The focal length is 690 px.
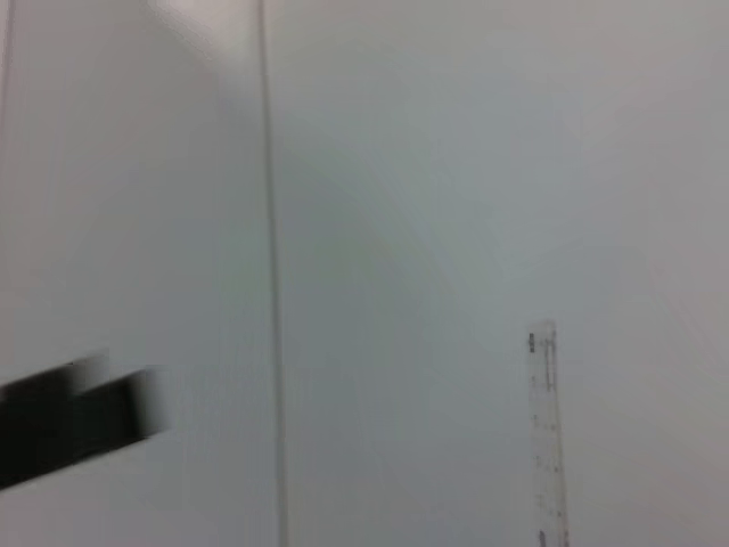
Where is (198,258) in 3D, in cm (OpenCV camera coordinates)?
(-15.6, -1.5, 62.1)

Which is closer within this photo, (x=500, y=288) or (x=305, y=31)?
(x=500, y=288)

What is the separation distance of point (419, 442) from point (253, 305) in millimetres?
188

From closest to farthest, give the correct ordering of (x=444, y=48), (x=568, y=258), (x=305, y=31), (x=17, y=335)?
(x=568, y=258) < (x=444, y=48) < (x=305, y=31) < (x=17, y=335)

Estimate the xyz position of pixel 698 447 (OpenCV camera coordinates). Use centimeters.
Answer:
(18.8, 10.0, 40.3)

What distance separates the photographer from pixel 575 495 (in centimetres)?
42.6

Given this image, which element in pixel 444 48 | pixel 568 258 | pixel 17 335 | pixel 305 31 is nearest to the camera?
pixel 568 258

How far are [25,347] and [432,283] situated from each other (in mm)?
445

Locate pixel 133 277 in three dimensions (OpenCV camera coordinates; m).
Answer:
(-0.225, 0.003, 0.653)

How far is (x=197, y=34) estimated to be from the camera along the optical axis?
0.692 m

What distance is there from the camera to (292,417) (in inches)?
21.01

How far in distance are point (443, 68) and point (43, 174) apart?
1.527ft

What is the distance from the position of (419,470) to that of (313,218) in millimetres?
220

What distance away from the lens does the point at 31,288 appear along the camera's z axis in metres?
0.720

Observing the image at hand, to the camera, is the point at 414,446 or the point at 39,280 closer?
the point at 414,446

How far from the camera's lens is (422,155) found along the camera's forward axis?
0.535 m

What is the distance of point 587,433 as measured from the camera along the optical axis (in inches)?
17.00

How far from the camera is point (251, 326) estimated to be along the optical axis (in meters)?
0.574

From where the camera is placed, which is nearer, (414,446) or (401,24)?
(414,446)

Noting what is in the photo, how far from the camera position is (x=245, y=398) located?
55.8 cm

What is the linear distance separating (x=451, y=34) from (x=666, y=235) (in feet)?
0.765

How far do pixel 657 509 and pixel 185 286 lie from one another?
1.366ft

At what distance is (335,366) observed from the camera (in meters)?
0.526
